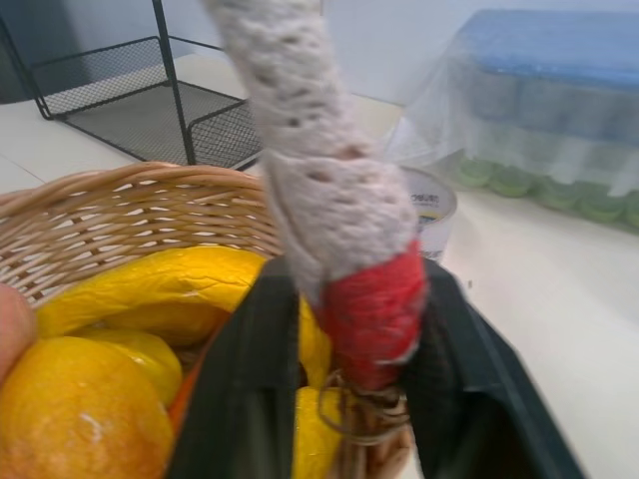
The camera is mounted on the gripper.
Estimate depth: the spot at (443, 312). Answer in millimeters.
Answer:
65
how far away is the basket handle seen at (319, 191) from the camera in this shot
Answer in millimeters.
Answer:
58
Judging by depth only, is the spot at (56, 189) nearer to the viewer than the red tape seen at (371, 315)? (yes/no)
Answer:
No.
